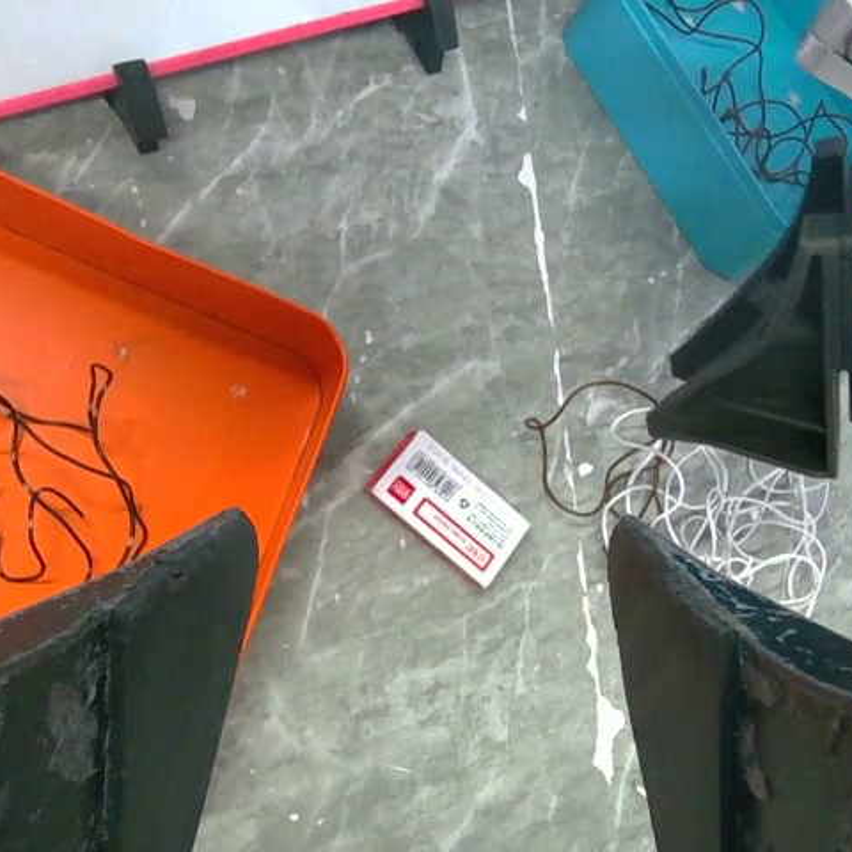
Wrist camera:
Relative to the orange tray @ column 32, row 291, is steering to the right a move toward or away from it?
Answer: away from
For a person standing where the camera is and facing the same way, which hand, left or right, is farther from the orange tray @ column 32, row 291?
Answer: right
